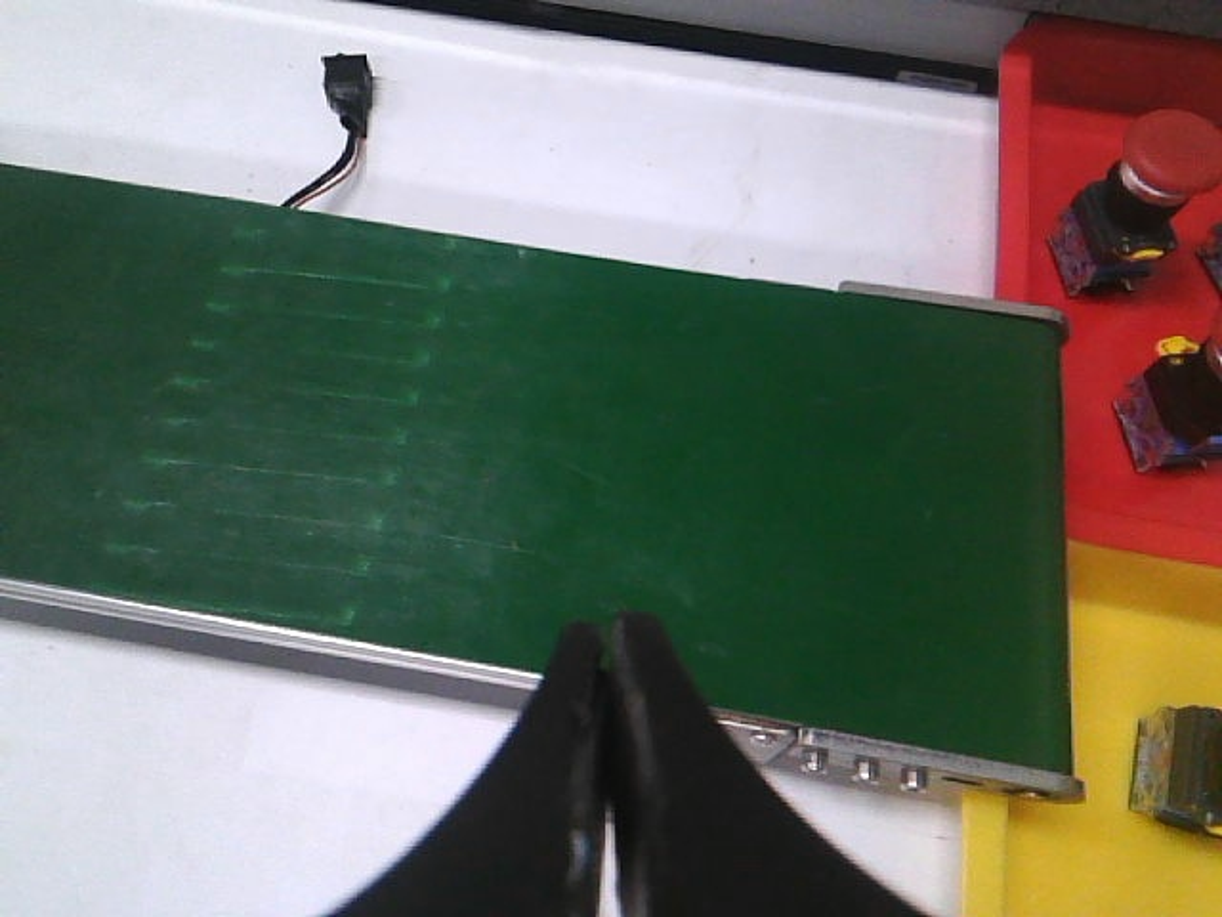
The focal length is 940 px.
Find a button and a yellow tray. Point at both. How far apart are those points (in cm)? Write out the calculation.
Button: at (1180, 768), depth ≈ 29.8 cm
Yellow tray: at (1108, 725), depth ≈ 33.2 cm
Difference in the image plane ≈ 0.7 cm
Depth difference = 33.2 - 29.8 = 3.4 cm
Distance = sqrt(difference in the image plane^2 + depth difference^2) = sqrt(0.7^2 + 3.4^2) = 3.5 cm
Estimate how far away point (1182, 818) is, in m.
0.296
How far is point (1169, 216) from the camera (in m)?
0.361
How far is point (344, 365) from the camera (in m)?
0.313
